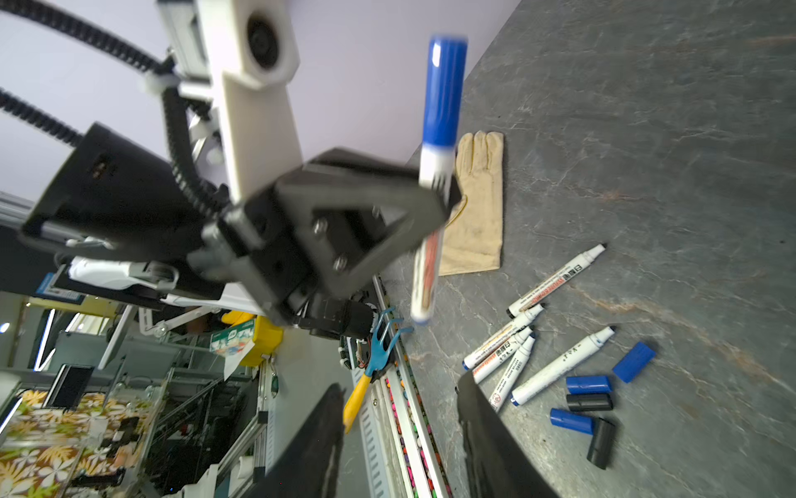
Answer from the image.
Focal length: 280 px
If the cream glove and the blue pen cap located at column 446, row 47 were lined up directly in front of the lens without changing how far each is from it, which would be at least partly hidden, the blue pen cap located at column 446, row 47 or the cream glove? the cream glove
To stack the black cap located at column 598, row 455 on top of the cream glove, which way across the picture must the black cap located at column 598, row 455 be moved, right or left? left
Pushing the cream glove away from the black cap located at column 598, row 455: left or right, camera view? left
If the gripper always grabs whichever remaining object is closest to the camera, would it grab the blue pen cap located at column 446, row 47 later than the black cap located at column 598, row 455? no
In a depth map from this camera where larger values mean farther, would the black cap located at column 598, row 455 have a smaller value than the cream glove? yes
